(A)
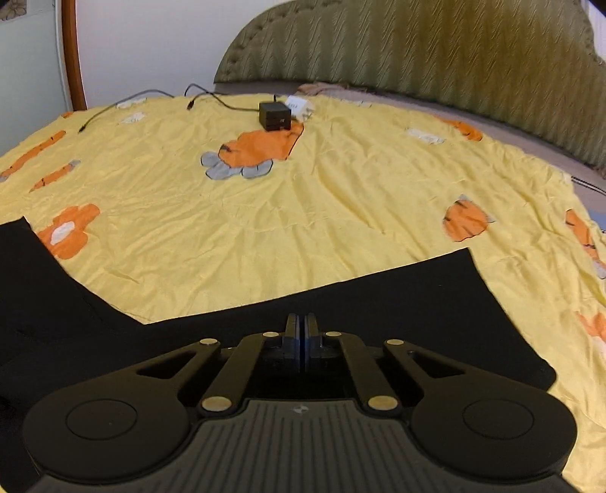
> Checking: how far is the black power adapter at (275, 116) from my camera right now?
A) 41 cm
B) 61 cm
A
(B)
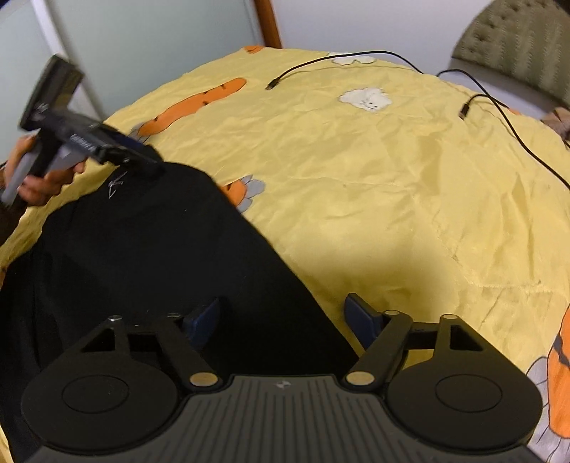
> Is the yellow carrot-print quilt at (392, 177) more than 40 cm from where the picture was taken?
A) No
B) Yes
A
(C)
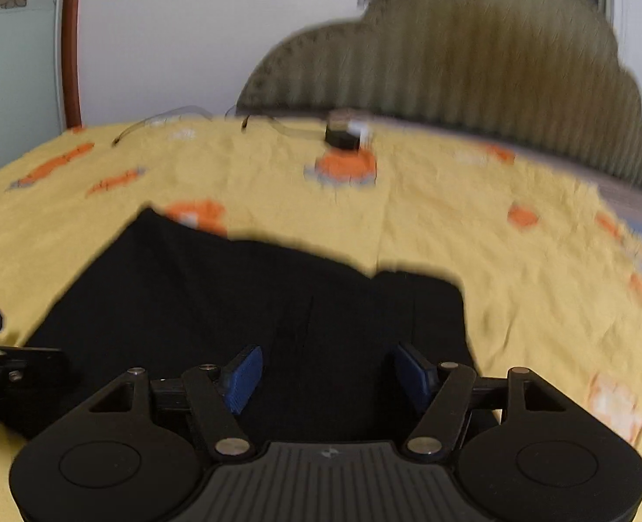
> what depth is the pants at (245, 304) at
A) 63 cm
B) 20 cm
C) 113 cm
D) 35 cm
B
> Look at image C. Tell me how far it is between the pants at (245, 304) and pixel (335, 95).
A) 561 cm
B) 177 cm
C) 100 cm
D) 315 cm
C
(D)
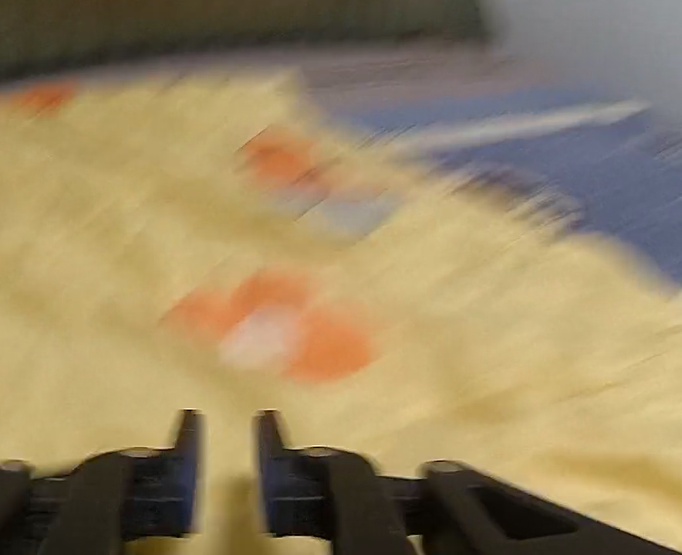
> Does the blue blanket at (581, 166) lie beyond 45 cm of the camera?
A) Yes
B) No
A
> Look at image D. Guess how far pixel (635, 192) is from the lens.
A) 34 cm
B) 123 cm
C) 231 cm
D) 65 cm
D
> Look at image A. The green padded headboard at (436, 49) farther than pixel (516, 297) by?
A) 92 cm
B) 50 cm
B
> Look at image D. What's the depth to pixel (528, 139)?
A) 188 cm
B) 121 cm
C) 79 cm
C
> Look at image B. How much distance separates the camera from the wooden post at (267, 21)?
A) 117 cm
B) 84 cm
B
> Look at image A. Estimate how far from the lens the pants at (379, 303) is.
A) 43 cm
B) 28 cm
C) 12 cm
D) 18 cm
D
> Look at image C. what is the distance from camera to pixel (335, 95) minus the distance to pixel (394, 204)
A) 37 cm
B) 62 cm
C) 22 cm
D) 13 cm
B
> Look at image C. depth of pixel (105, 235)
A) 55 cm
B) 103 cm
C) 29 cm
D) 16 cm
C
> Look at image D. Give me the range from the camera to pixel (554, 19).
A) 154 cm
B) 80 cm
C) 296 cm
A
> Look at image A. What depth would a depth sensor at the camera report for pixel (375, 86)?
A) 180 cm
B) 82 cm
B
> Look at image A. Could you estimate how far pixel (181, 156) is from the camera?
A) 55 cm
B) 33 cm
B
